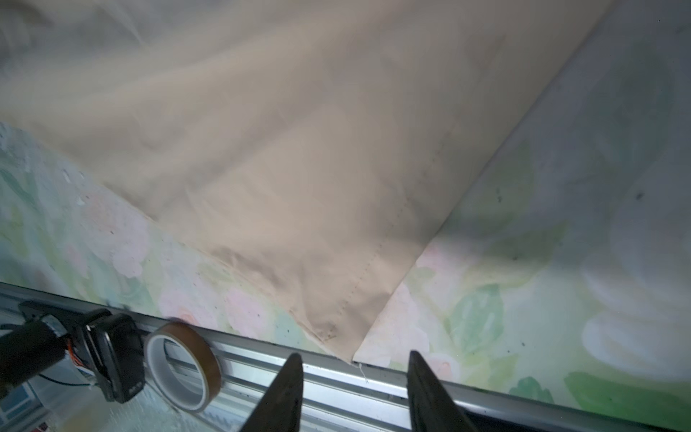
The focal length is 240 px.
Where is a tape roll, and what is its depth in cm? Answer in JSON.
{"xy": [190, 399], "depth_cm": 27.0}
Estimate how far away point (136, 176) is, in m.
0.206
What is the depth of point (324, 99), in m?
0.134
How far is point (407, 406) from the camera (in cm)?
18.2
